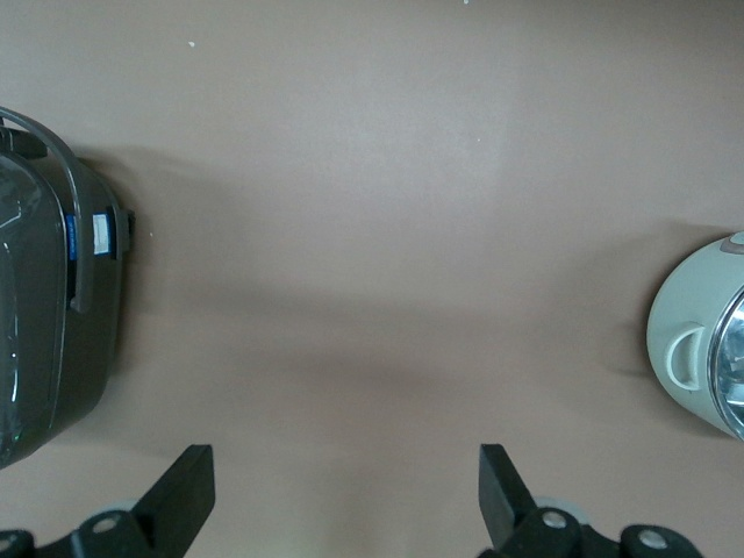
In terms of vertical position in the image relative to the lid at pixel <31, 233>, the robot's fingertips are further down.
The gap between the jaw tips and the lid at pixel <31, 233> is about 43 centimetres.
